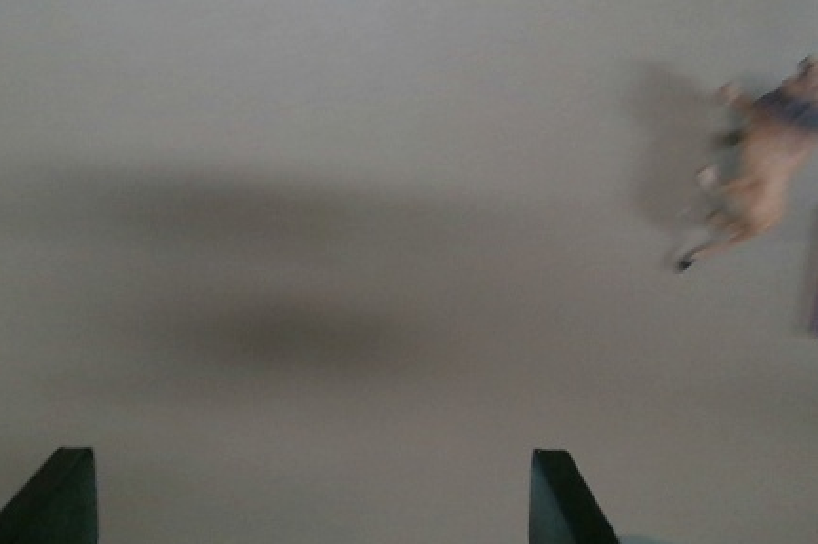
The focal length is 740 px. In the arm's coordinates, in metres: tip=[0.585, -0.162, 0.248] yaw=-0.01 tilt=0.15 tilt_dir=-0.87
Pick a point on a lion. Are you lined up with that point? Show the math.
Lion: at (788, 120)
Going straight down, the gripper lands at: (298, 210)
Error right in the picture ≈ 0.252 m
Error up in the picture ≈ 0.047 m
Picture right, in the arm's axes = (cos(yaw), sin(yaw)) = (cos(-0.01), sin(-0.01)) = (1.000, -0.010)
Picture up, in the arm's axes = (-sin(yaw), cos(yaw)) = (0.010, 1.000)
Move = error right × picture right + error up × picture up = 0.252 × (1.000, -0.010) + 0.047 × (0.010, 1.000) = (0.252, 0.044) m
New position = tip + move = (0.585, -0.162) + (0.252, 0.044) = (0.837, -0.118) m
Length of the move = √(0.252² + 0.044²) = 0.256 m
Lined up (within 0.02 m)? 0.256 ≥ 0.02, so no
